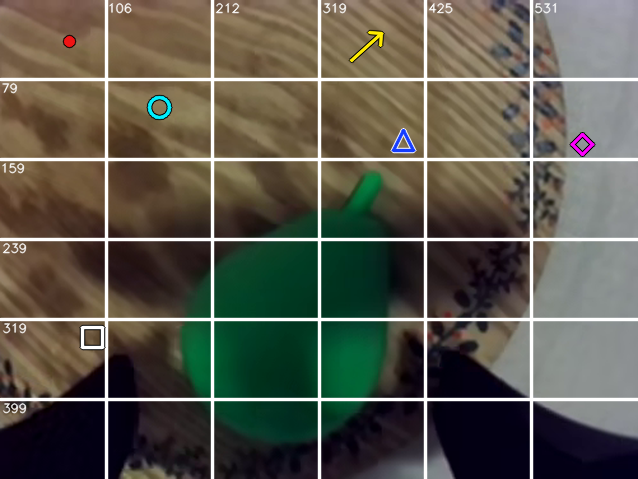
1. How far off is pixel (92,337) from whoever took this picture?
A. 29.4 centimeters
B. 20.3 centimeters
B
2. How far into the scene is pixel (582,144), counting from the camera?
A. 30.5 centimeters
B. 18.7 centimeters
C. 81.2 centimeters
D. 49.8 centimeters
B
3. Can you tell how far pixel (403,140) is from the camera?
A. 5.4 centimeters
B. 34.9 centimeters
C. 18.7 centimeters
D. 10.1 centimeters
C
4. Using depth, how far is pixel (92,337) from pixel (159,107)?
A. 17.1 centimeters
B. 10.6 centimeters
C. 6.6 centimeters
B
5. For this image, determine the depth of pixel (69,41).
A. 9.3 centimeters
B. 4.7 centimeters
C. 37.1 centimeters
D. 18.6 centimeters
D
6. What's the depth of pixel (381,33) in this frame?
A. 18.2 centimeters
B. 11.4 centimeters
A
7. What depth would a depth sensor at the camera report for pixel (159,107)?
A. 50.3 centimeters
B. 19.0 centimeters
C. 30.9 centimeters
B
